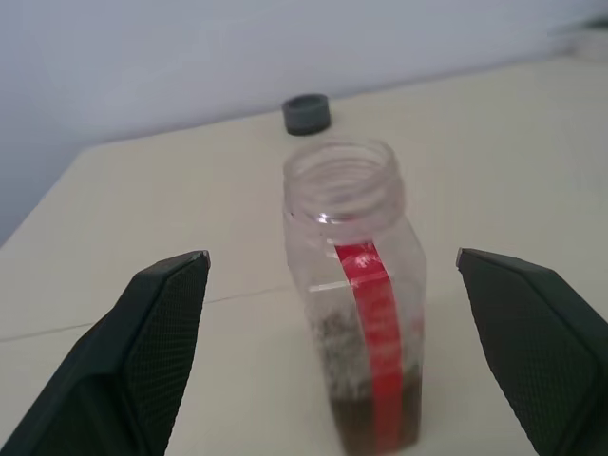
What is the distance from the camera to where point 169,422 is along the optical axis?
7.3 centimetres

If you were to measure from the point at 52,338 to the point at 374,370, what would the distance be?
0.291 meters

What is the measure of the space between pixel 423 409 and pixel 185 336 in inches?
6.40

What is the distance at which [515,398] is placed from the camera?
76 mm

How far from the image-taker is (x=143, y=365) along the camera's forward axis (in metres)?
0.062

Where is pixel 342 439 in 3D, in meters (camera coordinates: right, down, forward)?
(0.019, 0.106, 0.189)

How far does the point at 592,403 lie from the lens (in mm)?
60

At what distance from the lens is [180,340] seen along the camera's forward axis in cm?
7.8

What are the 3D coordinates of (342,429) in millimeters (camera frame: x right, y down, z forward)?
(18, 97, 182)

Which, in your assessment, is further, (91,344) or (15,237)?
(15,237)

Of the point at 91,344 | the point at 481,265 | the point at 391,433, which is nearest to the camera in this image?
the point at 91,344

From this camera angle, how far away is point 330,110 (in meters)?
0.524

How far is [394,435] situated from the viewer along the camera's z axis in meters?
0.177

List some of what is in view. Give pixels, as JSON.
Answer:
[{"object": "uncapped bottle", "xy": [356, 351]}]

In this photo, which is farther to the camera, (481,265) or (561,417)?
(481,265)

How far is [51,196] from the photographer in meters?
0.526
